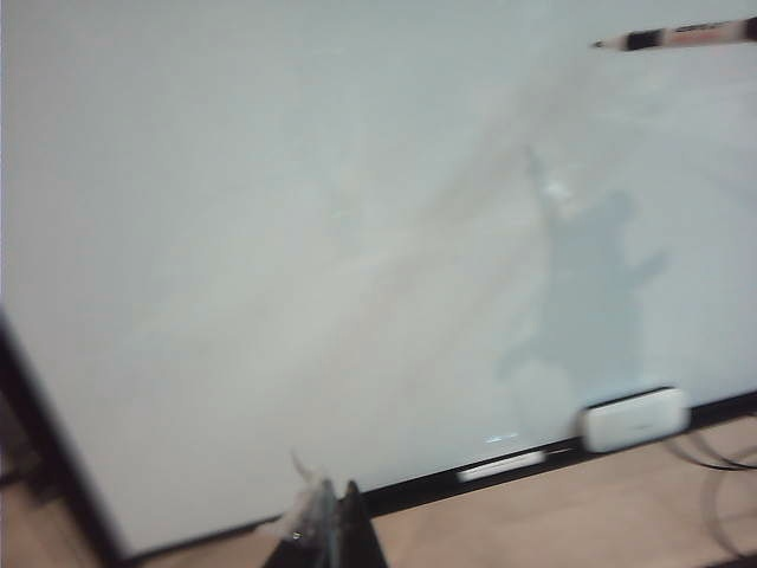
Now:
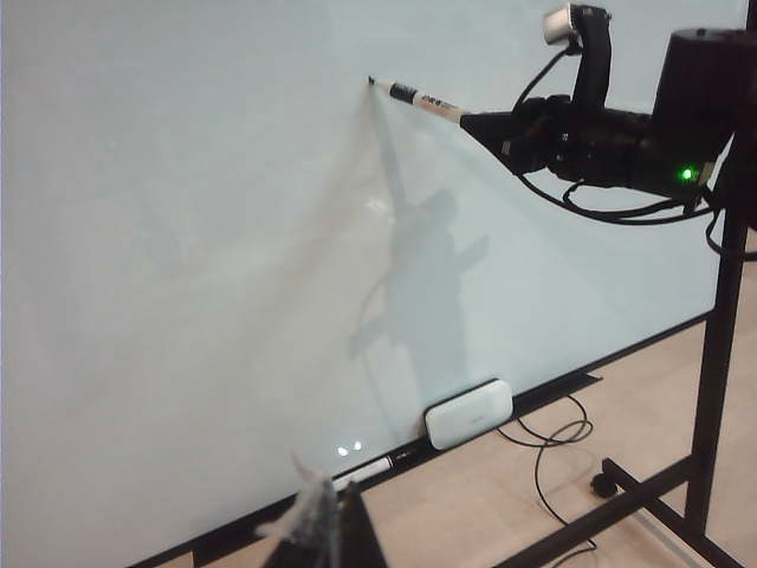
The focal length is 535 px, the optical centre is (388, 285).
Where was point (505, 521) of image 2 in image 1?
[666, 540]
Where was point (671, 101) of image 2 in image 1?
moved
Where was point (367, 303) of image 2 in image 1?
[530, 294]
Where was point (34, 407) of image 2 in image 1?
[236, 358]
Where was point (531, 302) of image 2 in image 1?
[720, 308]
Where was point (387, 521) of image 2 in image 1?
[534, 515]
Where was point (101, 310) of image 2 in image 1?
[292, 281]
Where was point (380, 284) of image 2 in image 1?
[545, 276]
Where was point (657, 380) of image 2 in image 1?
out of view
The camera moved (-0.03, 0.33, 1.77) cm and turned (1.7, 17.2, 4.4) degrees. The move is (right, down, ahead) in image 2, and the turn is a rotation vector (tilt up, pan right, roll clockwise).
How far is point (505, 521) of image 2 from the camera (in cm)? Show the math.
Match in image 1: (666, 540)
Lens distortion: small
Corrected for the turn = (666, 540) rotated by (-1.7, -17.2, -4.4) degrees = (504, 518)
Parallax in y = 518 - 521 = -3 px, too small to triangulate
Estimated depth ~ 141.2 cm
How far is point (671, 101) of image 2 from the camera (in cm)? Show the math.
Match in image 1: it moved, so can't triangulate
Estimated depth ~ 36.3 cm
